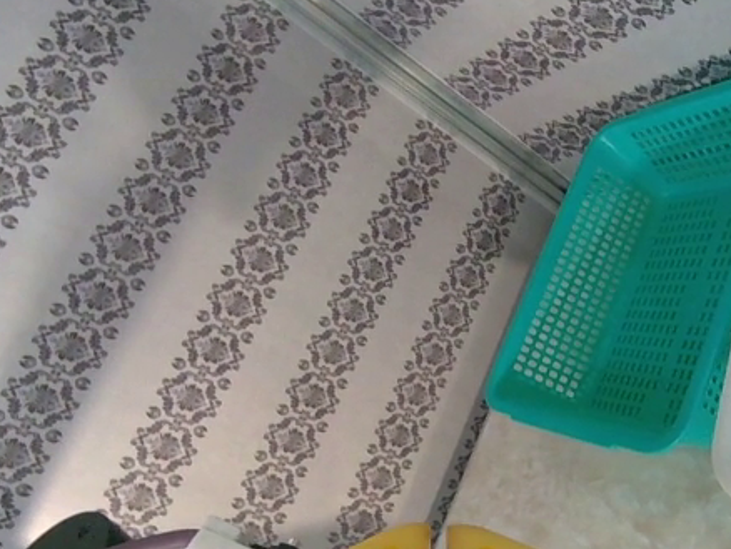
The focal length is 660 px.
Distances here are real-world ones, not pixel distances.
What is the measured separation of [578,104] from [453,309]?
31.4cm

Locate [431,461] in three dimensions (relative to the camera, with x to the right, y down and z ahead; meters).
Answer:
(0.091, 0.256, 0.882)

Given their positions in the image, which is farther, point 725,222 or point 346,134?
point 346,134

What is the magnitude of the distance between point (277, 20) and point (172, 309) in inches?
14.53

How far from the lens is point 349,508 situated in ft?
2.725

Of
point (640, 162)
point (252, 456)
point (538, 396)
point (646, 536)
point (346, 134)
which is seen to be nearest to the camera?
point (646, 536)

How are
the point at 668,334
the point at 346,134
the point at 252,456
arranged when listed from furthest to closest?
the point at 346,134
the point at 252,456
the point at 668,334

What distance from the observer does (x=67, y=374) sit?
71.3cm

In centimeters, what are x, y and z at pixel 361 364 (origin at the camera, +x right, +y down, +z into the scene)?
(-0.4, 11.7, 84.8)

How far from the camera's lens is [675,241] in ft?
2.245

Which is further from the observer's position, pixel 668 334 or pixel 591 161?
pixel 591 161

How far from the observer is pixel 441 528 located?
32.45 inches

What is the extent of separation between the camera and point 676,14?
60.4 centimetres

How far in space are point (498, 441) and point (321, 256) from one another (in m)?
0.318

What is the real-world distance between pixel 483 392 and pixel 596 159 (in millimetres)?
367

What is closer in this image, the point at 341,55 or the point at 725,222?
the point at 725,222

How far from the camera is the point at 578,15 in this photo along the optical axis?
66.6cm

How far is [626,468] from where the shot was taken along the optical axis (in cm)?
59.9

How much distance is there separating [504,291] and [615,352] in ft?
0.916

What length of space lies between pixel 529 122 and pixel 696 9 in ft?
0.981

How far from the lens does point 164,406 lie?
750mm

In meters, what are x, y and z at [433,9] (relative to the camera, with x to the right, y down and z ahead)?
(0.078, -0.301, 0.758)

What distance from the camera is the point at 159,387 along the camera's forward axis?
0.749 metres
